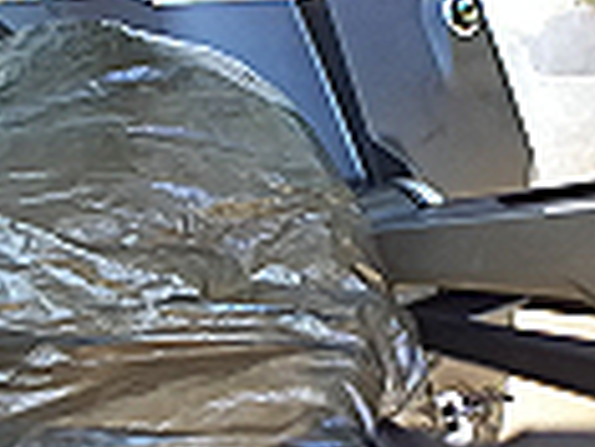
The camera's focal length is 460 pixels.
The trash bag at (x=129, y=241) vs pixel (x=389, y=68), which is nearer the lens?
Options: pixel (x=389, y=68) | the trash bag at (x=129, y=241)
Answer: the trash bag at (x=129, y=241)
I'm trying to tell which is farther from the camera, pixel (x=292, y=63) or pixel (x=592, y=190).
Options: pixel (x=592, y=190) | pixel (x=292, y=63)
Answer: pixel (x=292, y=63)
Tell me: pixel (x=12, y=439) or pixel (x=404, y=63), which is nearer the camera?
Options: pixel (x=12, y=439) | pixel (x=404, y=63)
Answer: pixel (x=12, y=439)
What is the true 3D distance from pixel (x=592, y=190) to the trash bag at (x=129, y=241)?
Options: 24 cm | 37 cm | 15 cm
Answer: 24 cm
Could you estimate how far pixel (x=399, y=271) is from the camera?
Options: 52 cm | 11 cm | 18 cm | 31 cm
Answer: 31 cm
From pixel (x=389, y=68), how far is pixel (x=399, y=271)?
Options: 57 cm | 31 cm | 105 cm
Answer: 31 cm
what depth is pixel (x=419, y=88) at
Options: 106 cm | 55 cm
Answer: 55 cm
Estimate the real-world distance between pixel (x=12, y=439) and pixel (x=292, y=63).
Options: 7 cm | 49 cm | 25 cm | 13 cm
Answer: 49 cm
